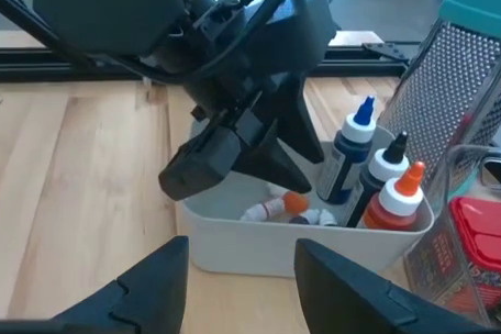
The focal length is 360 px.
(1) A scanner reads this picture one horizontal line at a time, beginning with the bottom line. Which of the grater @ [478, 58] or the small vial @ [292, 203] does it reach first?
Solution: The small vial
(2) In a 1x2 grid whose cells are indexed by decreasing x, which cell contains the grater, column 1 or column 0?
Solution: Column 0
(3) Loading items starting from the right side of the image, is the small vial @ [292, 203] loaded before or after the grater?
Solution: After
